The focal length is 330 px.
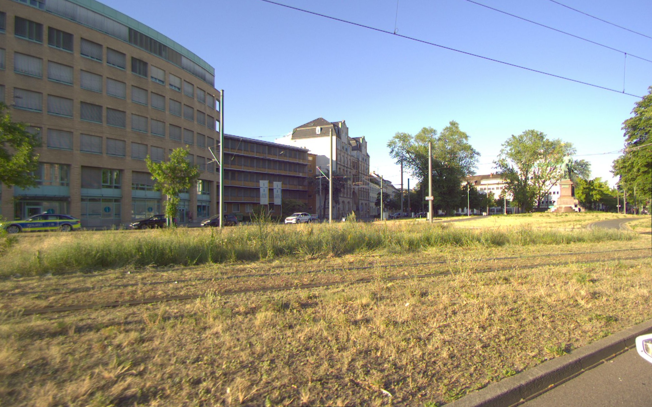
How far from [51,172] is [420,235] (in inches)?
1638

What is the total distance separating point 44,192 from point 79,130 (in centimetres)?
754

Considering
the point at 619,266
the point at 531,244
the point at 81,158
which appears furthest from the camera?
the point at 81,158

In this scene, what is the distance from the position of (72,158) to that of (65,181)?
12.2 ft

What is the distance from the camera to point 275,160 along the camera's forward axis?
7582 centimetres

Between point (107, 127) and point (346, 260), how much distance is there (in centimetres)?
4270

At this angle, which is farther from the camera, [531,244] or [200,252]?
[531,244]

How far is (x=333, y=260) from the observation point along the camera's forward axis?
9086 mm

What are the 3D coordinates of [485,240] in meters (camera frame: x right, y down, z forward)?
(6.14, 1.31, 13.10)

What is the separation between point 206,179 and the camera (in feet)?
189

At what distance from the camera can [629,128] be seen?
42.5 meters

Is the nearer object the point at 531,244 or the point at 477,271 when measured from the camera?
the point at 477,271

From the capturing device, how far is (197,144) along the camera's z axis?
53.3m

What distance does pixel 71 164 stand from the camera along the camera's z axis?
37257mm

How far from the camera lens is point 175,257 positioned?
8832mm

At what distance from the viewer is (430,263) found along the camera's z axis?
8467 mm

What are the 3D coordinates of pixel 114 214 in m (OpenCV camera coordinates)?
(-26.47, 1.01, 41.29)

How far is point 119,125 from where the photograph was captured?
4149 centimetres

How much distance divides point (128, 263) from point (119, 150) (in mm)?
40462

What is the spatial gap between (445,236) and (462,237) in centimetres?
67

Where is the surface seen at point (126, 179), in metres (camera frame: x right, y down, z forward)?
(-25.42, -3.18, 42.09)

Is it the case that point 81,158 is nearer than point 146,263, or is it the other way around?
point 146,263

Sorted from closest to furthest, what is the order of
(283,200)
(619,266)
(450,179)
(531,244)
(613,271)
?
(613,271)
(619,266)
(531,244)
(283,200)
(450,179)
